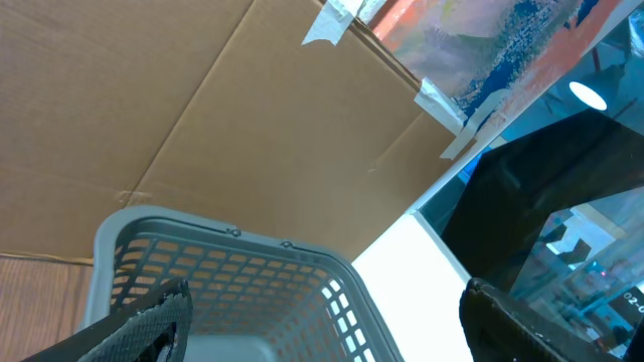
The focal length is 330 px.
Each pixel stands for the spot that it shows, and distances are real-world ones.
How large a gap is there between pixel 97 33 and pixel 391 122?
465mm

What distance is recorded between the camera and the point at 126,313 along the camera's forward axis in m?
0.071

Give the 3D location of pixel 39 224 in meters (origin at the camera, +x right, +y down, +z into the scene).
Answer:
(-0.424, 0.065, 0.481)

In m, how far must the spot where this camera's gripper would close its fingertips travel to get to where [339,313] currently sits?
0.527

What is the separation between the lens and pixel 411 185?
0.783 m

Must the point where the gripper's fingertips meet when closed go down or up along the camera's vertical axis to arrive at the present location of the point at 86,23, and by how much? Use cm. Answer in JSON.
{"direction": "up", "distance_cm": 20.6}

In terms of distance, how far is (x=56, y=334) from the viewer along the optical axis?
0.451 metres

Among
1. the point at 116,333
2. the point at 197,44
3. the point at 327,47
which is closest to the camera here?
the point at 116,333

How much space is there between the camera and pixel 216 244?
0.456 metres

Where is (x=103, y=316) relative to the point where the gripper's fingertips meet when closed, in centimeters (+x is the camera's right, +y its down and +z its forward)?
(-18.8, 8.2, 18.1)

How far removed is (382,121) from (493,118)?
30.6 centimetres

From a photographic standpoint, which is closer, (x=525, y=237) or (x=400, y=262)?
(x=525, y=237)

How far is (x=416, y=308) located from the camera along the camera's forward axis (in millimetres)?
778

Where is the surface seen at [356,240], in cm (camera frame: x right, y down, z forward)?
(8.4, 15.5, 85.2)

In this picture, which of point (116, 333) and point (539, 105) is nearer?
point (116, 333)

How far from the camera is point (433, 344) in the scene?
2.377 feet

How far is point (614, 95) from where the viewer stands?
2.186 ft

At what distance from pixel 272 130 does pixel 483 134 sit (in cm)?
51.7

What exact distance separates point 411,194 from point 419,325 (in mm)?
308

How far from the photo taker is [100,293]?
28.9 centimetres

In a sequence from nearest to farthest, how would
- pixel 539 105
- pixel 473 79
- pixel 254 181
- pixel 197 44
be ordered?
pixel 197 44, pixel 254 181, pixel 473 79, pixel 539 105

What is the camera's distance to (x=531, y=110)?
2.499ft

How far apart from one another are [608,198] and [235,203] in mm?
709

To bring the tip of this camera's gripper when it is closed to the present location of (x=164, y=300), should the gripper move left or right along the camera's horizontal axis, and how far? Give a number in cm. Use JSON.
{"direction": "left", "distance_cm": 4.0}

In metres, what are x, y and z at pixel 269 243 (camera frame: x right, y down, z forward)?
(-0.086, 0.097, 0.508)

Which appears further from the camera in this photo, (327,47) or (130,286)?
(327,47)

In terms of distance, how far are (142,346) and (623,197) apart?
2.635 ft
